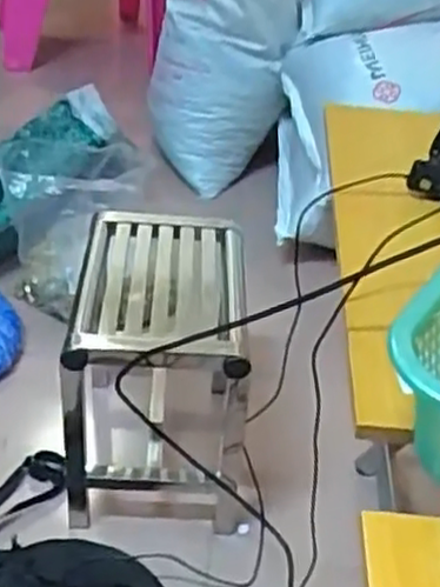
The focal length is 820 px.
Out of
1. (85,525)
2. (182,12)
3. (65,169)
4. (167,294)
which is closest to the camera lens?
(85,525)

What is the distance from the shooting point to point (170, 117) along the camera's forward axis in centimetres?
169.9

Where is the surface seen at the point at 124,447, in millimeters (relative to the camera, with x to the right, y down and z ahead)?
(-152, 244, 1305)

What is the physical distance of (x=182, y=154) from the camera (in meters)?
1.752

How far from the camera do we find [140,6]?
95.71 inches

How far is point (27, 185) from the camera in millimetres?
1344

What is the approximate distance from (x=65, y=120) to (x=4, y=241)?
33.7 centimetres

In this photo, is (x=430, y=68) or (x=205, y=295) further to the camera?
(x=430, y=68)

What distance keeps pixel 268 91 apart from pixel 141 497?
0.942 meters

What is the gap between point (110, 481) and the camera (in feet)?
3.411

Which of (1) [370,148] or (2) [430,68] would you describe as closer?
(1) [370,148]

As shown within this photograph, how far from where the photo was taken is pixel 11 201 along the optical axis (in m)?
1.381

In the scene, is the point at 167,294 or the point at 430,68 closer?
the point at 167,294

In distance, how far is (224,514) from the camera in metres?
1.099

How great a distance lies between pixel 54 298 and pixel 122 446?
0.950ft

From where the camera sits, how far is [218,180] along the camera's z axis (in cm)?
181.5

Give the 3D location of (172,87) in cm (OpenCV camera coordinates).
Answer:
(-9.7, -42.1, 168.9)

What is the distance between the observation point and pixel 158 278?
47.46 inches

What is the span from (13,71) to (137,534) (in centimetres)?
168.5

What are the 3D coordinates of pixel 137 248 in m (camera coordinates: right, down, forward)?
(-0.117, -0.063, 1.164)

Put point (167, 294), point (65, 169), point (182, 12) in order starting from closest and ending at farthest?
point (167, 294)
point (65, 169)
point (182, 12)

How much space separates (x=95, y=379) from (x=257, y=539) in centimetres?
38.9

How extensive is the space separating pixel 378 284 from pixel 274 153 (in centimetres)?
111.9
